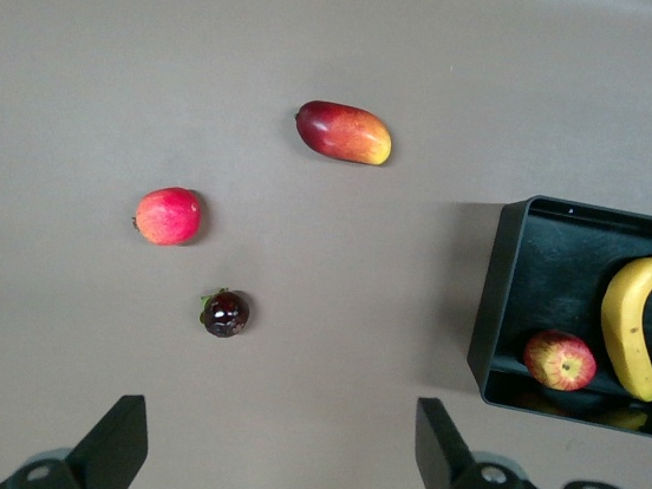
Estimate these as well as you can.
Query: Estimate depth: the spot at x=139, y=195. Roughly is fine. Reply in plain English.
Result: The spot at x=139, y=195 sits about 62 cm away.
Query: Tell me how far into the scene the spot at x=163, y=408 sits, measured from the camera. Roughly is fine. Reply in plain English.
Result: It's roughly 65 cm from the lens.
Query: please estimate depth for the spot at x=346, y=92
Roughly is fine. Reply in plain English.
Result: Roughly 59 cm.
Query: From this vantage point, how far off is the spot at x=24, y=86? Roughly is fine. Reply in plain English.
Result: Approximately 61 cm.
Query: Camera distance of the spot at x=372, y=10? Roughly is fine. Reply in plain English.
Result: About 58 cm from the camera.
